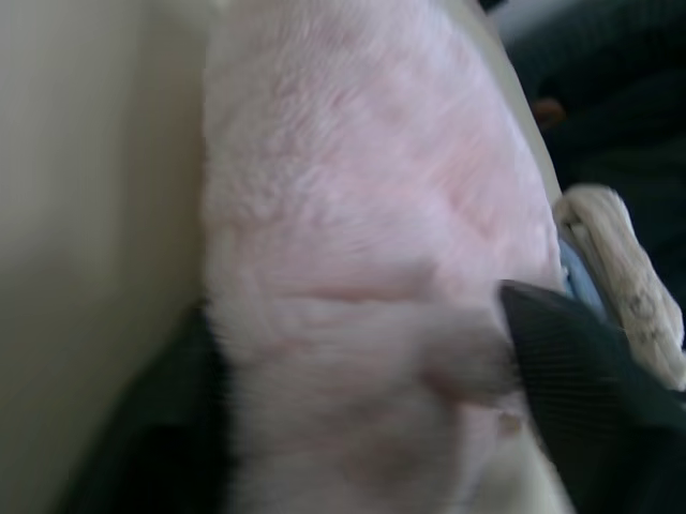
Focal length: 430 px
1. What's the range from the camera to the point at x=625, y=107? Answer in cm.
It's roughly 83.6 cm from the lens.
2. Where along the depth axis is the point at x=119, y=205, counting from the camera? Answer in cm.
8.1 cm from the camera.
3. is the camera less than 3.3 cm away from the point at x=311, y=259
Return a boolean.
false
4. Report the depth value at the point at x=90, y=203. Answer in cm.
Its depth is about 7.8 cm.
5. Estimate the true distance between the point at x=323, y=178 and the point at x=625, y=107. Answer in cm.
I get 99.1 cm.
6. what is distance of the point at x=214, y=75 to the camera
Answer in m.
0.086 m from the camera.
